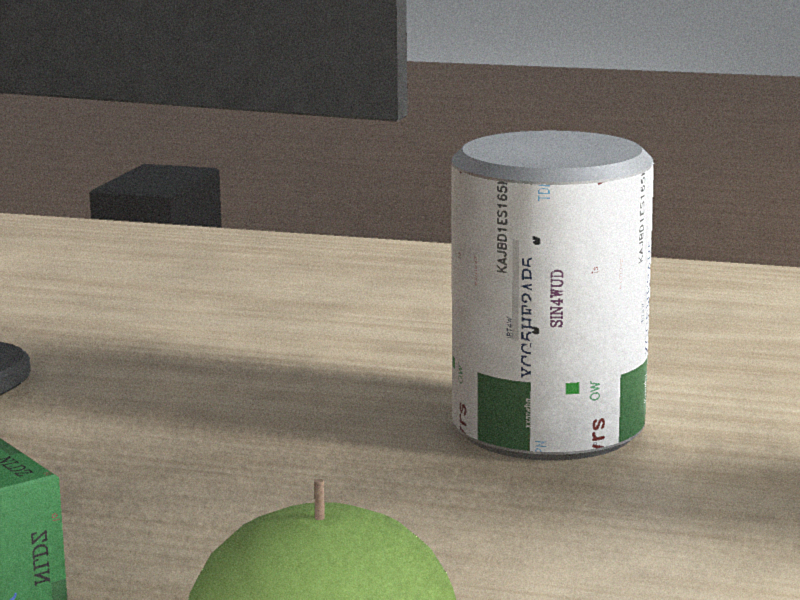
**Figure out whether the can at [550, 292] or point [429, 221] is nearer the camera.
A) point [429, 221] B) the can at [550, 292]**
B

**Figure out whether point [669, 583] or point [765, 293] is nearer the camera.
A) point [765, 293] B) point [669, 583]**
B

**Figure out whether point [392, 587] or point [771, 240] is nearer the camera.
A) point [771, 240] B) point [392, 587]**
B

